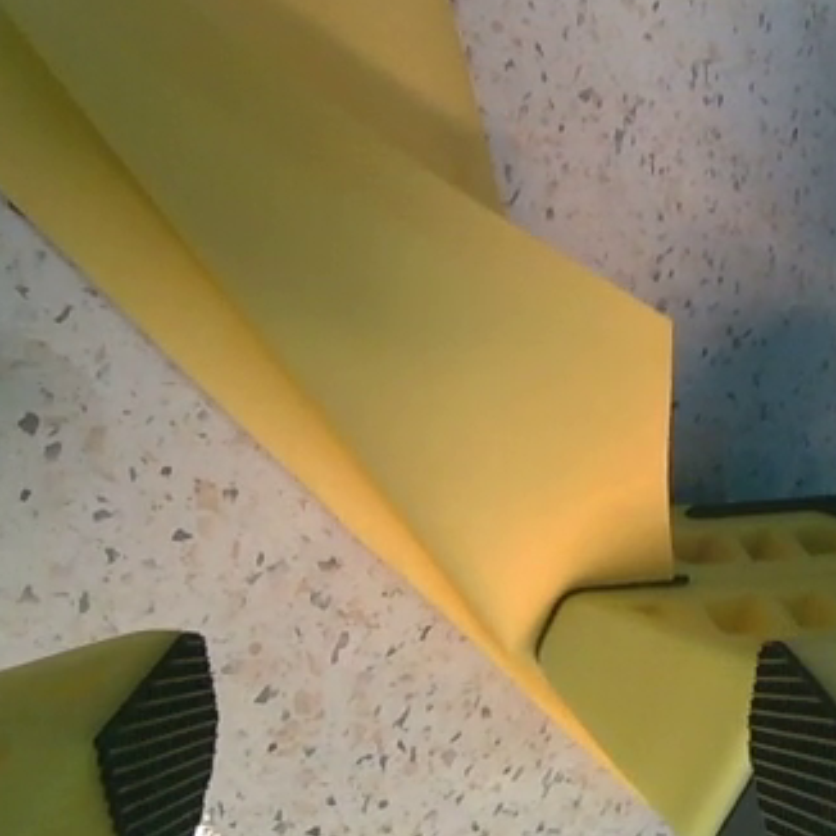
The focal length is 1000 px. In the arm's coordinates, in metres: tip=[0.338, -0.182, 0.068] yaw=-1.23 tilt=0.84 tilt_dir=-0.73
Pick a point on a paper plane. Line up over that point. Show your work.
Paper plane: at (288, 244)
Spot straight below the gripper: (185, 535)
Gap right in the image ≈ 0.008 m
Gap up in the image ≈ 0.040 m
Image right, in the arm's axes = (cos(yaw), sin(yaw)) = (cos(-1.23), sin(-1.23)) = (0.334, -0.942)
Image up, in the arm's axes = (-sin(yaw), cos(yaw)) = (0.942, 0.334)
Move = gap right * image right + gap up * image up = 0.008 * (0.334, -0.942) + 0.040 * (0.942, 0.334) = (0.040, 0.006) m
Goal = tip + move = (0.338, -0.182) + (0.040, 0.006) = (0.378, -0.176) m
Distance to move = sqrt(0.040^2 + 0.006^2) = 0.040 m
Lined up before the move (within 0.02 m)? 0.040 >= 0.02, so no
